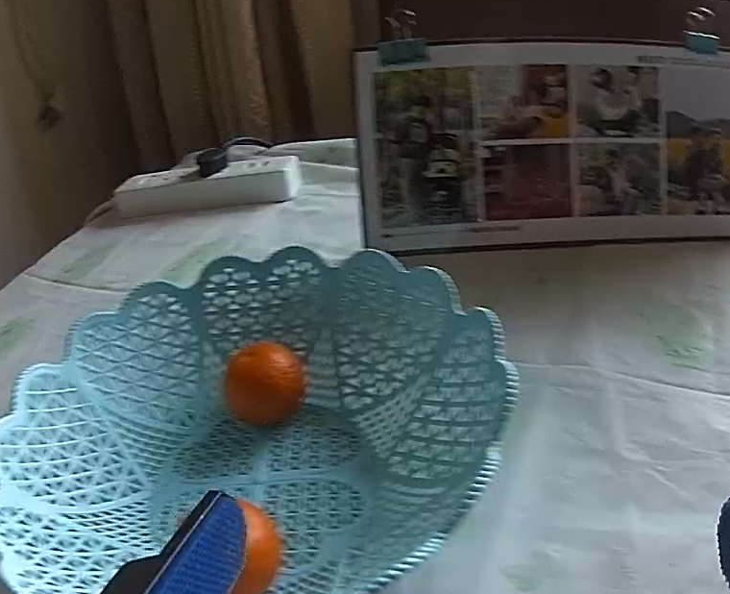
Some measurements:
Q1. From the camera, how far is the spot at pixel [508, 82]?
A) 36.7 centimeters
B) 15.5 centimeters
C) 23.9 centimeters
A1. A) 36.7 centimeters

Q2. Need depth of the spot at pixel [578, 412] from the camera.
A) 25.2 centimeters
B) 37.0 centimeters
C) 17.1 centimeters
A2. A) 25.2 centimeters

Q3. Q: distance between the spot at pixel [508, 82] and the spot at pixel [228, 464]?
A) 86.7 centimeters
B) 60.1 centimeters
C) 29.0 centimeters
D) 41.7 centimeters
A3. C) 29.0 centimeters

